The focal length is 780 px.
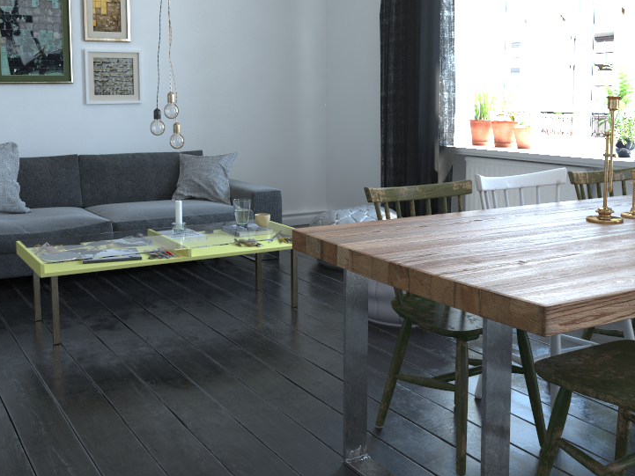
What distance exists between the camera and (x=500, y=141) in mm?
5206

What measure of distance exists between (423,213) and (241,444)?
10.4 feet

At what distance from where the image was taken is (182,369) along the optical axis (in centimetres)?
325

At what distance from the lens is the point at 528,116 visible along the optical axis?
538 cm

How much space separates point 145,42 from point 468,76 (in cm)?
243

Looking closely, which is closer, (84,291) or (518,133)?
(84,291)

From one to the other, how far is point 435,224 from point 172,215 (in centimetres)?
276

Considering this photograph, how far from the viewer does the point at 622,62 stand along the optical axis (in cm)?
469

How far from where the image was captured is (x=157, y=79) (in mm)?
5891

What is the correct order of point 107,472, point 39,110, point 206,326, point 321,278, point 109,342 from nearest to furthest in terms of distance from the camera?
point 107,472 → point 109,342 → point 206,326 → point 321,278 → point 39,110

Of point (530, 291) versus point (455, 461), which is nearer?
point (530, 291)

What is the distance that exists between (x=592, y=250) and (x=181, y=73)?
4.47 m

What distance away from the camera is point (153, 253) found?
3.78m

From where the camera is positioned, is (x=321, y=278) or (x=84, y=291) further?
(x=321, y=278)

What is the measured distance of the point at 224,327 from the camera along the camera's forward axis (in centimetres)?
382

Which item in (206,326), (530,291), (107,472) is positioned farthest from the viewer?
(206,326)

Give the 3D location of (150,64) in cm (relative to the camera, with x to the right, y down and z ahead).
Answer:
(-129, -134, 584)

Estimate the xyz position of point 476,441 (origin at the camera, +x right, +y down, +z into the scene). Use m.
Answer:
(0.52, 0.66, 2.62)

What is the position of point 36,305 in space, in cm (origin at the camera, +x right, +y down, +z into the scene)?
(-141, 34, 388)

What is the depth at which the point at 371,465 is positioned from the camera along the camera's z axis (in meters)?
2.42

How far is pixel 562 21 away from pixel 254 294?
8.80ft

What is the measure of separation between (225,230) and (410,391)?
335 inches

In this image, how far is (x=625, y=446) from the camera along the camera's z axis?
2253 mm
